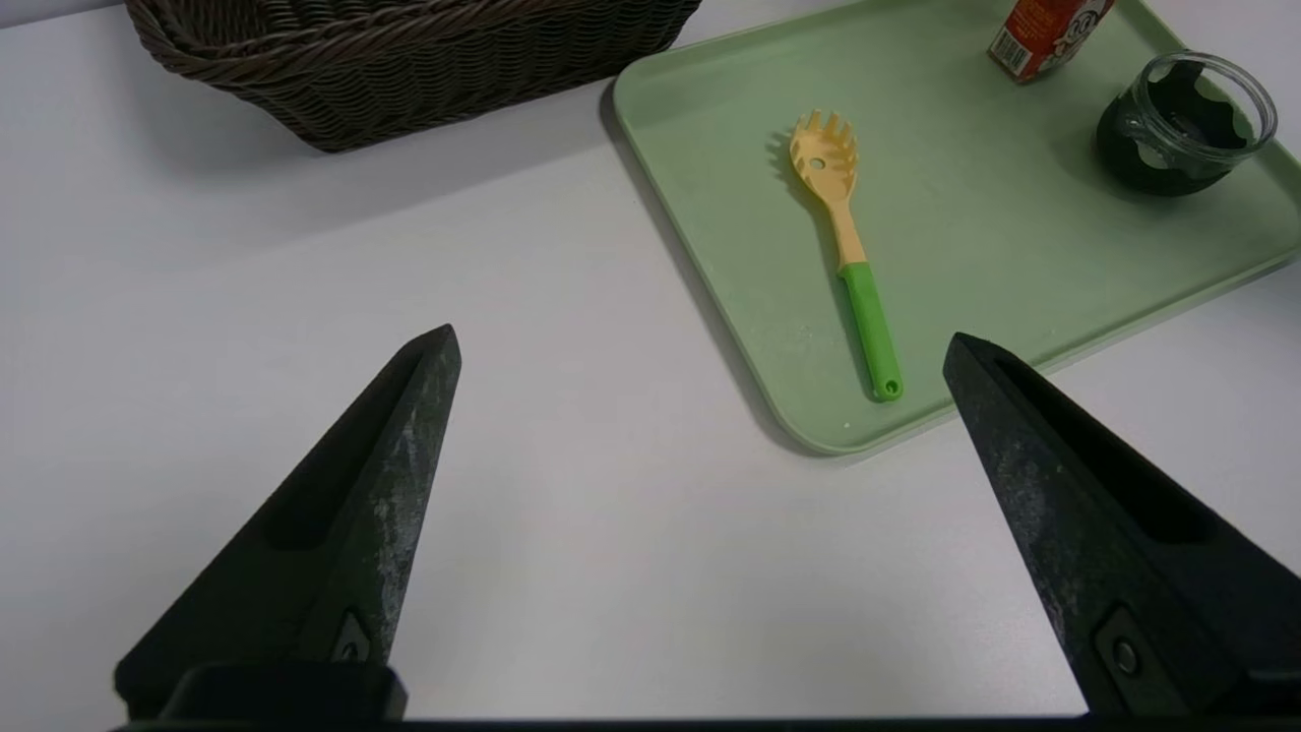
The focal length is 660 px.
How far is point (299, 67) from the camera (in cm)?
27.7
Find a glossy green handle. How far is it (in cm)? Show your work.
Position in the image: (856, 272)
Opposite edges: (853, 263), (893, 400)
Size in the image = sqrt((893 - 853)**2 + (400 - 263)**2) = 143 px
Physical size ~ 7.5 cm
Depth = focal length * physical size / size in the image = 660 * 7.5 / 143 = 34.6 cm
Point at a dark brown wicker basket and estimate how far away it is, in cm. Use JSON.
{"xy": [368, 69], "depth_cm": 30.9}
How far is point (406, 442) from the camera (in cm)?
9.6
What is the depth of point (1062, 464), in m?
0.088
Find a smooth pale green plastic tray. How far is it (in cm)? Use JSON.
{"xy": [1032, 257], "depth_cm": 37.6}
